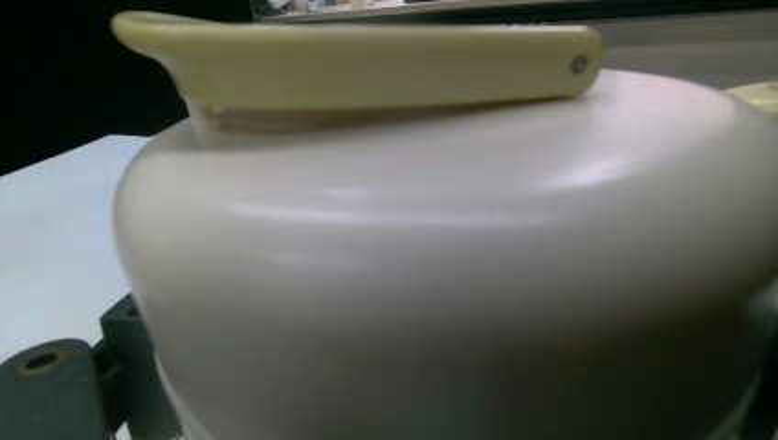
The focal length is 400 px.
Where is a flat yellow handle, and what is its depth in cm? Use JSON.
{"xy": [367, 59], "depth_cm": 6.2}
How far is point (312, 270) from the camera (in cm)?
5.0
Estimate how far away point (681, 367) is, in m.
0.053
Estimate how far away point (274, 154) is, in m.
0.064
